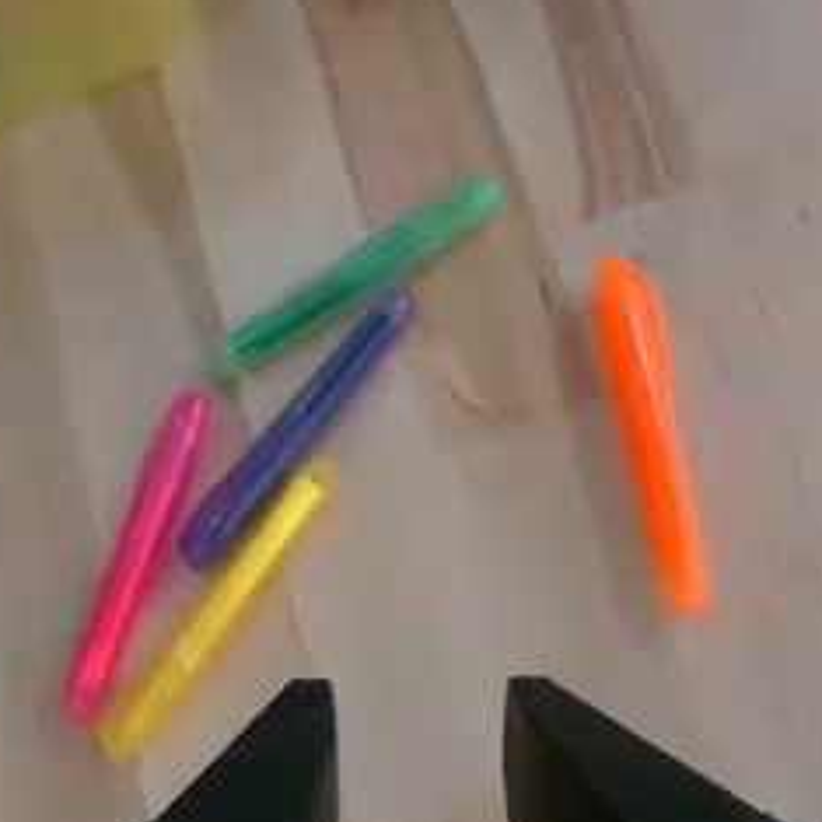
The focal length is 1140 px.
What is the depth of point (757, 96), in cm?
29.1
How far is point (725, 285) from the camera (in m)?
0.28
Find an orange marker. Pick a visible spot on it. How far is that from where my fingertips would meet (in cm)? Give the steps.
Where the fingertips would meet: at (441, 740), depth ~ 10.9 cm
Orange marker: at (652, 442), depth ~ 26.5 cm
Forward = object depth - fingertip depth = 26.5 - 10.9 = 15.6 cm
Right of the fingertips ~ 6.4 cm
Down from the fingertips ~ -4.3 cm
Total distance = sqrt(forward**2 + right**2 + down**2) = sqrt(15.6**2 + 6.4**2 + (-4.3)**2) = 17.4 cm
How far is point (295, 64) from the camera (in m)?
0.33
